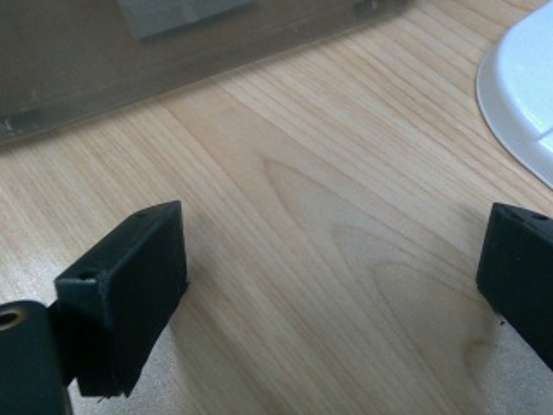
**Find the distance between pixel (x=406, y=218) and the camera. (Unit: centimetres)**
The depth is 10.8 centimetres.

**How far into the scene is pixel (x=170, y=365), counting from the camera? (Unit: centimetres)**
Somewhere near 9.3 centimetres.

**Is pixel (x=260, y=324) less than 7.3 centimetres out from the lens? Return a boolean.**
False

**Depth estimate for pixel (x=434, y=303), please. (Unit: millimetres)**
About 96 millimetres.

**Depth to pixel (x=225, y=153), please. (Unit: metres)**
Looks like 0.122 metres.

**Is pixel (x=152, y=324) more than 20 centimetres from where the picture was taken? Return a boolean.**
False

